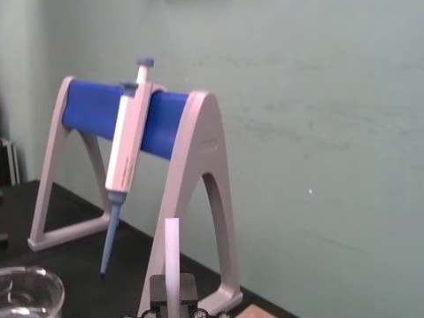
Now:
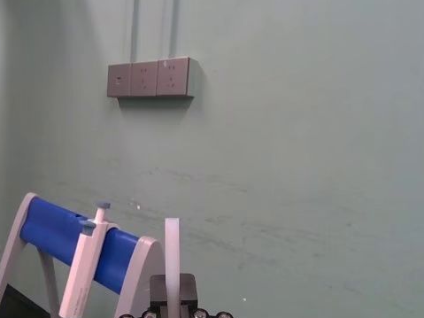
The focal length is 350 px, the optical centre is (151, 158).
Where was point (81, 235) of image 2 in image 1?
[123, 97]
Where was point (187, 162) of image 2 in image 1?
[242, 44]
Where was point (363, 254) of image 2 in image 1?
out of view
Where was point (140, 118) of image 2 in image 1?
[185, 1]
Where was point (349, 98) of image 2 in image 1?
out of view
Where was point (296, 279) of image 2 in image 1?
[375, 163]
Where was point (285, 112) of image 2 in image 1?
out of view
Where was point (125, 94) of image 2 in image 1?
out of view
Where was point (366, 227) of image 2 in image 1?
out of view
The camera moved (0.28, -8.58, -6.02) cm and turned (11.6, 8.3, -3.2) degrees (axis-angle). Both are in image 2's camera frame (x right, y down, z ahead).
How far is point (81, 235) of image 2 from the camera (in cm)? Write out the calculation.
Same point in image 1: (123, 97)
Lens distortion: small
Corrected for the turn = (123, 97) rotated by (-11.6, -8.3, 3.2) degrees = (73, 165)
Shift in y = 165 - 235 = -70 px
Pixels from centre = 165 - 158 = 7 px
Depth = (focal length × move down - pixels from centre × move ahead) / shift = (350 × (-8.58) - 7 × (-6.02)) / (-70) = (-3003 - (-42.14)) / (-70) = -2960.86 / (-70) = 42.3 cm
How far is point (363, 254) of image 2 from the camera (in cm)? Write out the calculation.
Same point in image 1: out of view, so can't triangulate
Estimated depth ≈ 59.5 cm
